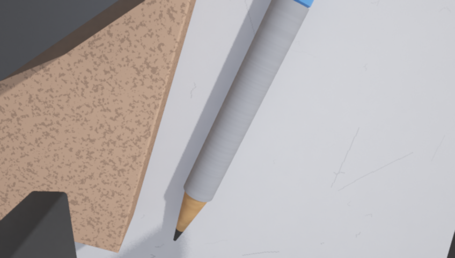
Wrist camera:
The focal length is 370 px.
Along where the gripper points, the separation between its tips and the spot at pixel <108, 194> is 5.7 centimeters.
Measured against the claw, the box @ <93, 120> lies left.
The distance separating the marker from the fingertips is 7.7 centimeters.
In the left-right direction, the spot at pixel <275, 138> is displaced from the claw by 1.4 centimeters right.
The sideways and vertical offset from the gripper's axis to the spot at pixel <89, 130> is 6.6 centimeters left and 0.7 centimeters up.
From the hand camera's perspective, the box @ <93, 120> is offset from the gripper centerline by 1.1 centimeters up.
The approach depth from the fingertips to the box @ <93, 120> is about 5.8 centimeters.
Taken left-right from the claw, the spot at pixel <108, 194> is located 6.2 centimeters left.
